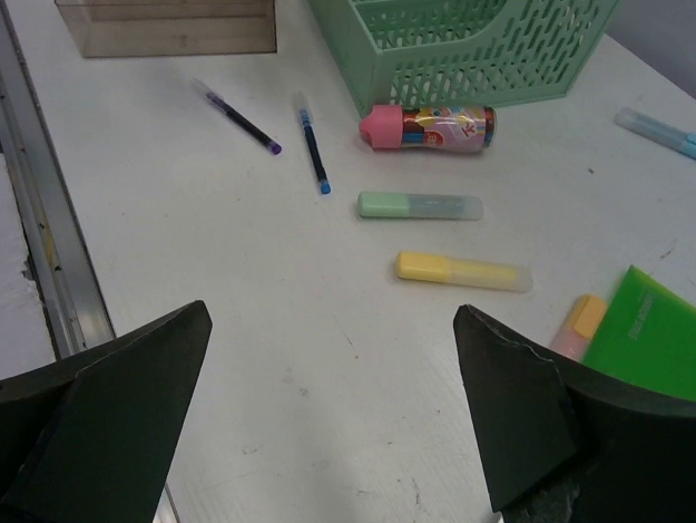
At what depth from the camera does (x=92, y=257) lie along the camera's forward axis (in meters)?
0.366

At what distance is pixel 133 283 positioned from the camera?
0.356m

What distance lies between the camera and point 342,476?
11.49 inches

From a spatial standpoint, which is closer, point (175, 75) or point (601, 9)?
point (601, 9)

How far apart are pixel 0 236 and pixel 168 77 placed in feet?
0.800

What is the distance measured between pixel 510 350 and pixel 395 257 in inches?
11.26

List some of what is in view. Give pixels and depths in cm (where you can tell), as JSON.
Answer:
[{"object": "clear plastic tray", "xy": [159, 36]}, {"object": "orange highlighter", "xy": [580, 322], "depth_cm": 34.9}]

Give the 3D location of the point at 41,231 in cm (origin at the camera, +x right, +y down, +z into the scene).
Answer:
(-27.3, -2.7, 38.6)

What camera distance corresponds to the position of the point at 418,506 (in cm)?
28.5

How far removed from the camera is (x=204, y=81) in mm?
493

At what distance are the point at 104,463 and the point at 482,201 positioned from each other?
401 millimetres

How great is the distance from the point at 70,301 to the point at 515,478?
0.364m

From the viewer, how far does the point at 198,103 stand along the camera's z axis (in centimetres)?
47.5

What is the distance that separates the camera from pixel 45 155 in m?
0.431

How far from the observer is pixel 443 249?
39.6 cm

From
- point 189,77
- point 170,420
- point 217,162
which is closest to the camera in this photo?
point 170,420

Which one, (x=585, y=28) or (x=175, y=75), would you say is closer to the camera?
(x=585, y=28)

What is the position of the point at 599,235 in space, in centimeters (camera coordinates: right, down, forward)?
(24.3, -2.5, 41.7)
